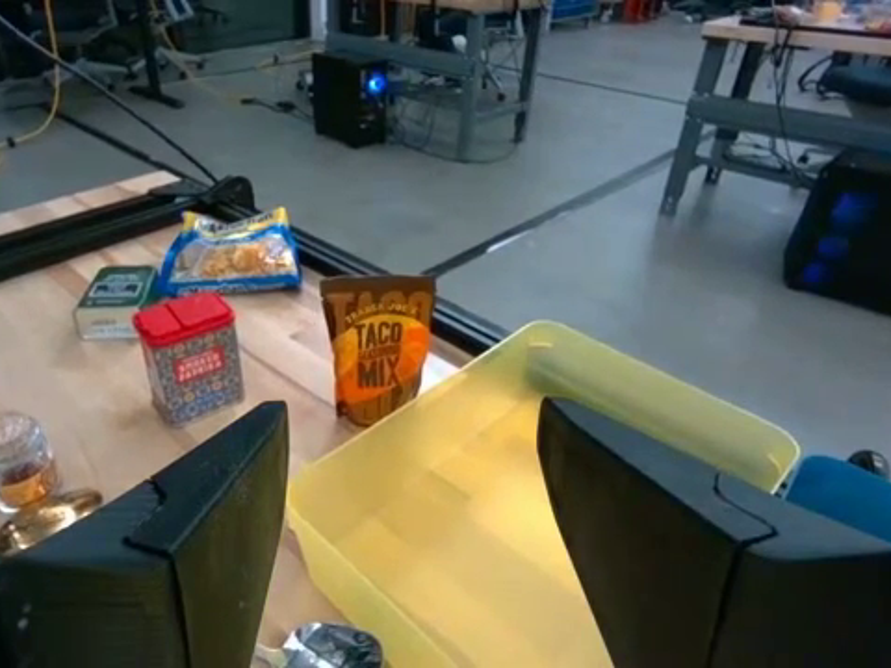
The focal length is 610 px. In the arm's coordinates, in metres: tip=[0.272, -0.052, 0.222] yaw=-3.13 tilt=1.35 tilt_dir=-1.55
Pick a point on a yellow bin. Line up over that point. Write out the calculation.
Yellow bin: pixel (524, 487)
Going straight down, the gripper lands: below the picture
Error right in the picture ≈ 0.084 m
Error up in the picture ≈ 0.202 m
Picture right, in the arm's axes = (cos(yaw), sin(yaw)) = (cos(-3.13), sin(-3.13)) = (-1.000, -0.012)
Picture up, in the arm's axes = (-sin(yaw), cos(yaw)) = (0.012, -1.000)
Move = error right × picture right + error up × picture up = 0.084 × (-1.000, -0.012) + 0.202 × (0.012, -1.000) = (-0.082, -0.203) m
New position = tip + move = (0.272, -0.052) + (-0.082, -0.203) = (0.190, -0.255) m
Distance to move = √((-0.082)² + (-0.203)²) = 0.219 m
Lined up to begin with (within 0.02 m)? 0.219 ≥ 0.02, so no
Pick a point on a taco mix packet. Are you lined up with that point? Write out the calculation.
Taco mix packet: pixel (377, 347)
Going straight down, the gripper lands: below the picture
Error right in the picture ≈ -0.012 m
Error up in the picture ≈ 0.267 m
Picture right, in the arm's axes = (cos(yaw), sin(yaw)) = (cos(-3.13), sin(-3.13)) = (-1.000, -0.012)
Picture up, in the arm's axes = (-sin(yaw), cos(yaw)) = (0.012, -1.000)
Move = error right × picture right + error up × picture up = -0.012 × (-1.000, -0.012) + 0.267 × (0.012, -1.000) = (0.015, -0.267) m
New position = tip + move = (0.272, -0.052) + (0.015, -0.267) = (0.287, -0.319) m
Distance to move = √(0.015² + (-0.267)²) = 0.267 m
Lined up (within 0.02 m)? 0.267 ≥ 0.02, so no
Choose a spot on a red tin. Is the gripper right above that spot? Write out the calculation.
Red tin: pixel (190, 359)
Going straight down, the gripper lands: below the picture
Error right in the picture ≈ -0.145 m
Error up in the picture ≈ 0.266 m
Picture right, in the arm's axes = (cos(yaw), sin(yaw)) = (cos(-3.13), sin(-3.13)) = (-1.000, -0.012)
Picture up, in the arm's axes = (-sin(yaw), cos(yaw)) = (0.012, -1.000)
Move = error right × picture right + error up × picture up = -0.145 × (-1.000, -0.012) + 0.266 × (0.012, -1.000) = (0.148, -0.264) m
New position = tip + move = (0.272, -0.052) + (0.148, -0.264) = (0.420, -0.316) m
Distance to move = √(0.148² + (-0.264)²) = 0.303 m
Lined up (within 0.02 m)? 0.303 ≥ 0.02, so no
